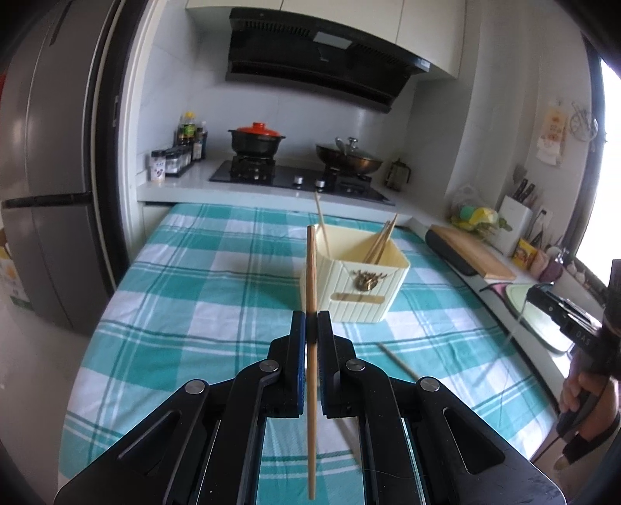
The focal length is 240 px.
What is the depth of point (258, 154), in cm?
90.7
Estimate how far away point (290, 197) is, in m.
0.766
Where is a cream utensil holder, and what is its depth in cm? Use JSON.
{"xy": [359, 291], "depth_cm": 37.2}
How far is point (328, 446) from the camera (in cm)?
21.7
